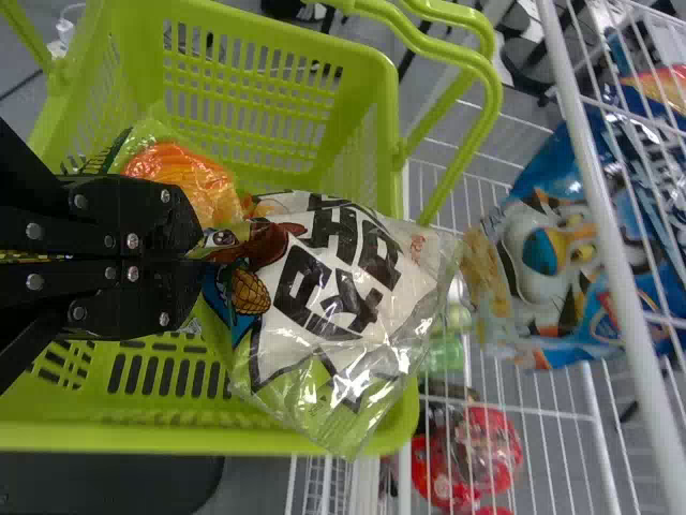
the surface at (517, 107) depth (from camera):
78 inches
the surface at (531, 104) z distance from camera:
80 inches
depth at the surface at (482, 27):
10 inches
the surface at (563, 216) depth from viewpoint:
17 inches
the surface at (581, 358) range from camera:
17 inches
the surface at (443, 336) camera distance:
29 inches
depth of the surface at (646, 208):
15 inches
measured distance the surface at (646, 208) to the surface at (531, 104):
75 inches
